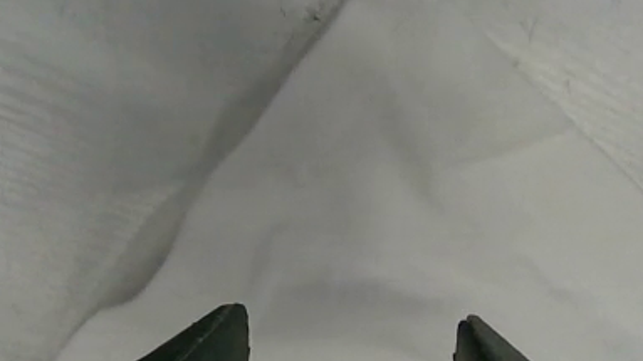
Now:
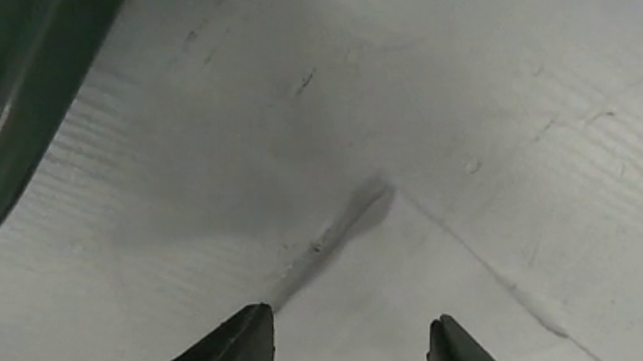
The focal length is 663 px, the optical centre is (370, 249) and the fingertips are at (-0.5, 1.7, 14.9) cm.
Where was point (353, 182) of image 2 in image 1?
out of view
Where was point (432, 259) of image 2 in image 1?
[432, 28]
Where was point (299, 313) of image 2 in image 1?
[300, 93]
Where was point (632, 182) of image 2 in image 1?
out of view
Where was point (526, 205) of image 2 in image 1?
out of view
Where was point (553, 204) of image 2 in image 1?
out of view
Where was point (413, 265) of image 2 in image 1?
[414, 36]
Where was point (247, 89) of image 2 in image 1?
out of view
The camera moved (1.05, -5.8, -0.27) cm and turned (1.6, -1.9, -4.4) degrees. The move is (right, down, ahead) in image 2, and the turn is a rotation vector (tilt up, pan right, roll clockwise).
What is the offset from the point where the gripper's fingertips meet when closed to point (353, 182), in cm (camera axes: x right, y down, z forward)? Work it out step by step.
Same point in image 1: out of view, so can't triangulate
Depth by eye ≈ 17.3 cm
Right of the camera = (x − centre x) × depth / focal length = (353 − 370) × 17.3 / 663 = -0.4 cm
Down from the camera = (y − centre y) × depth / focal length = (182 − 249) × 17.3 / 663 = -1.7 cm
Offset = (right, down, depth) − fingertips = (-0.4, -1.7, 17.3) − (-0.5, 1.7, 14.9) = (0.1, -3.4, 2.4) cm
Would the fingertips close on that exact spot? no
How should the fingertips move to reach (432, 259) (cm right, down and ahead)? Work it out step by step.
Same point in image 1: (432, 28)
Lens distortion: small
With the camera's turn undone = (432, 28) rotated by (-1.6, 1.9, 4.4) degrees = (470, 54)
Disparity in y = 54 − 259 = -205 px
Pixels from centre = 54 − 249 = -195 px
Depth = (focal length × move down − pixels from centre × move ahead) / disparity = (663 × (-5.8) − (-195) × (-0.27)) / (-205) = (-3845.4 − 52.65) / (-205) = -3898.05 / (-205) = 19.0 cm
Right of the camera = (x − centre x) × depth / focal length = (432 − 370) × 19.0 / 663 = 1.8 cm
Down from the camera = (y − centre y) × depth / focal length = (259 − 249) × 19.0 / 663 = 0.3 cm
Offset = (right, down, depth) − fingertips = (1.8, 0.3, 19.0) − (-0.5, 1.7, 14.9) = (2.3, -1.4, 4.1) cm
Would the fingertips close on that exact spot? no
